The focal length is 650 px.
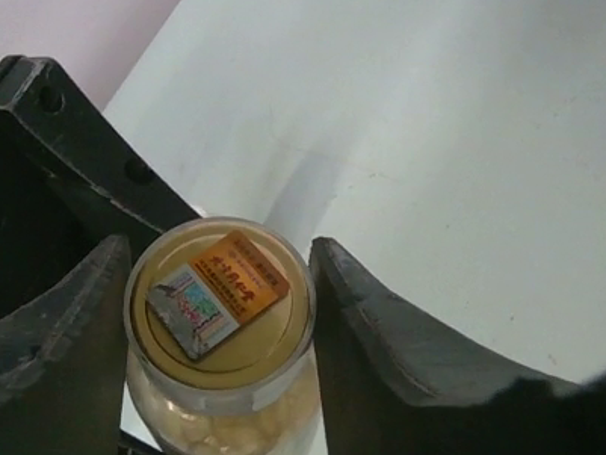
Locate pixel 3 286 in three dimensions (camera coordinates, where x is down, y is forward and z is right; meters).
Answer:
(0.017, 0.175, -0.084)

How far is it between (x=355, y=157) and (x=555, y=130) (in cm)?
15.4

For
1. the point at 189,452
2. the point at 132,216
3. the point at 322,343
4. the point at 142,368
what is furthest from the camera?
the point at 132,216

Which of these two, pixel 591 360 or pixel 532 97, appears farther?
pixel 532 97

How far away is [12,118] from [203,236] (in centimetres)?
7.1

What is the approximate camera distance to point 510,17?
1.778ft

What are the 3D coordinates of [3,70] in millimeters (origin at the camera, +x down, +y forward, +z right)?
(-42, 165, -81)

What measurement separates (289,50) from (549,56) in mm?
245

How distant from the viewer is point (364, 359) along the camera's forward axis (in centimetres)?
8.7

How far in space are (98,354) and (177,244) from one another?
0.155ft

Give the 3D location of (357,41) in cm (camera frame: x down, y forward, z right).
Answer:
(-17.4, 60.7, 4.9)

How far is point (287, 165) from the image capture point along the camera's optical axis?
58.5cm

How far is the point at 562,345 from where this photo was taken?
430 mm

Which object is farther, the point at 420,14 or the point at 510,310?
the point at 420,14

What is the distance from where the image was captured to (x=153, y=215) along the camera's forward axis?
182 mm

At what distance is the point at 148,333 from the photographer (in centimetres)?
11.9

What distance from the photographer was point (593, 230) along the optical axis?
1.470ft

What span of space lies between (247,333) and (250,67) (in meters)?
0.570

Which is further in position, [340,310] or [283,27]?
[283,27]

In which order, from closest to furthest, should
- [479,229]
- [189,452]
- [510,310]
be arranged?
[189,452] < [510,310] < [479,229]

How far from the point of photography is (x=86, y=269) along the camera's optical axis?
0.116 meters

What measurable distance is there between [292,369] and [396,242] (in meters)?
0.392

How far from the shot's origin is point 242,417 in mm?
131
